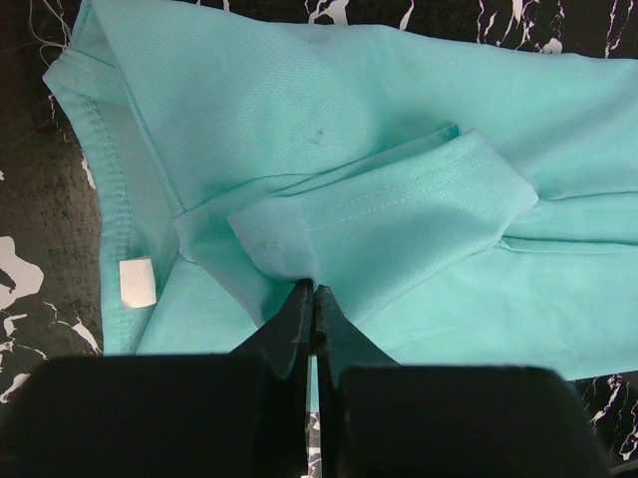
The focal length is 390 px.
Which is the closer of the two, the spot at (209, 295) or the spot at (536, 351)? The spot at (209, 295) is closer.
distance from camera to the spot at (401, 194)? That's 7.5 inches.
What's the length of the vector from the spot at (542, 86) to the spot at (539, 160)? Straight line: 1.6 inches.
